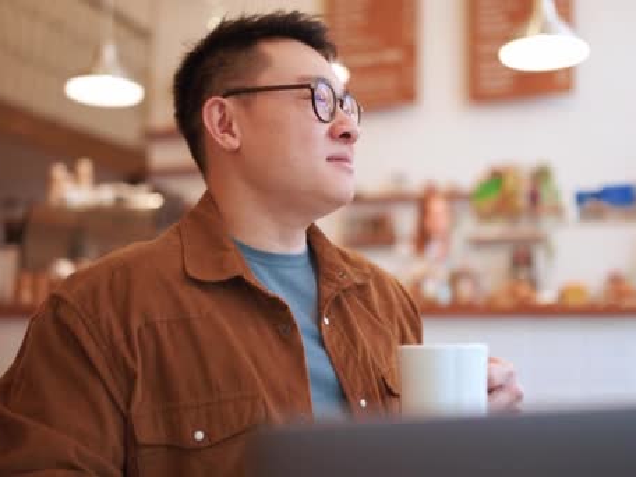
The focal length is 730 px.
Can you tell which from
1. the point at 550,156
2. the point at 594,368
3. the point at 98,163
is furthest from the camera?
the point at 98,163

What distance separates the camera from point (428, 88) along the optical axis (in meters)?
5.21

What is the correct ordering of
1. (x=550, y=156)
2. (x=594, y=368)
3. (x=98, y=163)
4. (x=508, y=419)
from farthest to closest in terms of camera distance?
(x=98, y=163), (x=550, y=156), (x=594, y=368), (x=508, y=419)

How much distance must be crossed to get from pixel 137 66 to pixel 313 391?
5.37 metres

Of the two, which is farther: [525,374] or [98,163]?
[98,163]

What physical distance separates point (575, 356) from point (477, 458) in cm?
239

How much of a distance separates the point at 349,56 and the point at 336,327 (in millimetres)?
4346

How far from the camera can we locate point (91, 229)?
5687mm

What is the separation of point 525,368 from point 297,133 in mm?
1687

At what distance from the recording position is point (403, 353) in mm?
883

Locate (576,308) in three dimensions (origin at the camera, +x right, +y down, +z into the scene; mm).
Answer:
(950, 259, 2636)

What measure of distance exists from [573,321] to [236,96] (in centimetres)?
175

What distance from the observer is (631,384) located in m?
2.55

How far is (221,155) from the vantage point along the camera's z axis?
1454 millimetres

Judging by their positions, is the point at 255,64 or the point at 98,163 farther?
the point at 98,163

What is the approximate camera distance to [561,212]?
15.7ft

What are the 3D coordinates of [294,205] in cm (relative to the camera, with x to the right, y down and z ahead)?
(-4, -6, 134)

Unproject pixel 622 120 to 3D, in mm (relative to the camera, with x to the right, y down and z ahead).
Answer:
(2031, -786, 4769)

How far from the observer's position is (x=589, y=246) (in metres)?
4.74

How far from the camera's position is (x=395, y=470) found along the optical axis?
42 centimetres

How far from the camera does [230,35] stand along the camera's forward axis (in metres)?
1.51

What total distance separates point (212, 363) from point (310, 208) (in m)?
0.36
